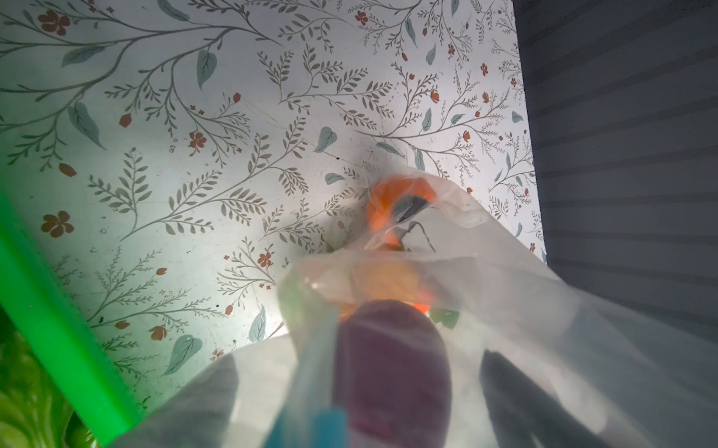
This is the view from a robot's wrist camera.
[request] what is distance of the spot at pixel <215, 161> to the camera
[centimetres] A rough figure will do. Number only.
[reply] 22
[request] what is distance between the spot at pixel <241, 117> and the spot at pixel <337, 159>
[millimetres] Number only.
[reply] 99
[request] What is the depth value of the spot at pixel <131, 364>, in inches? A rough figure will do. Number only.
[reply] 8
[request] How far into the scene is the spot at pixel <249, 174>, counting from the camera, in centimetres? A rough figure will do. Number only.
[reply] 24
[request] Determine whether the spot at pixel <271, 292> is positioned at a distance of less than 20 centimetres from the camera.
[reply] No
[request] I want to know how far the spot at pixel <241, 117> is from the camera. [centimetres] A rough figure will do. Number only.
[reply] 23
